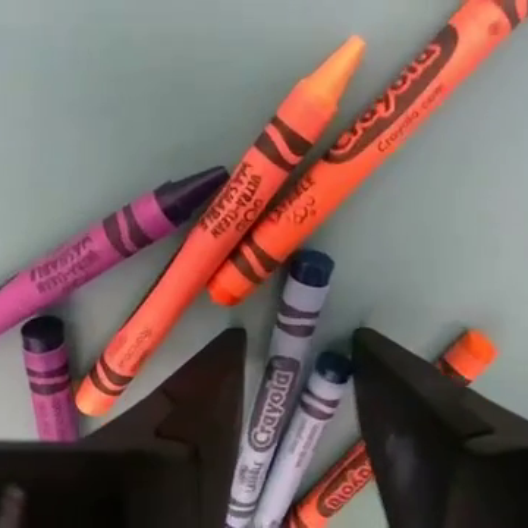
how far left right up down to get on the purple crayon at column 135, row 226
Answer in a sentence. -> It needs 32 millimeters left and 31 millimeters up.
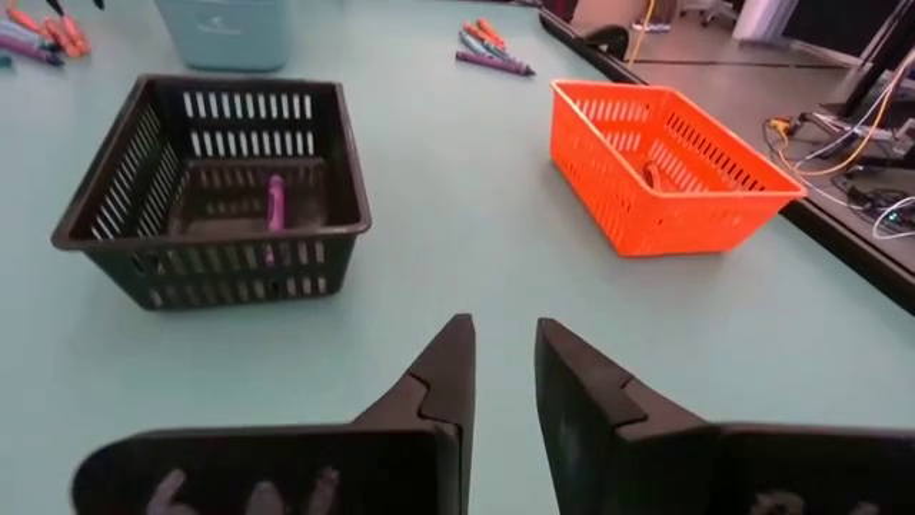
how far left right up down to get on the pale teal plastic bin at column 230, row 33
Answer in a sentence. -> It needs 204 millimeters left and 97 millimeters up.
